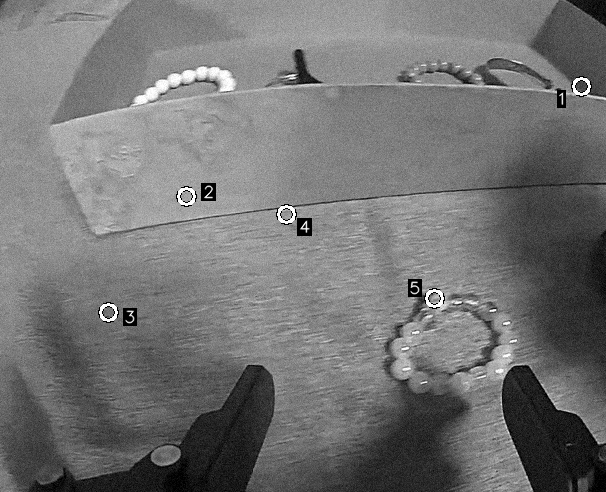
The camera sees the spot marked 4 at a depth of 19 cm.
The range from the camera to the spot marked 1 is 28 cm.
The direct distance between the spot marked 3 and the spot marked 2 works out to 6 cm.
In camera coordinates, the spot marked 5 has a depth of 15 cm.
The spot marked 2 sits 17 cm from the camera.
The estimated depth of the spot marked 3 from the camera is 16 cm.
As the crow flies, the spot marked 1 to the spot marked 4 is 29 cm.
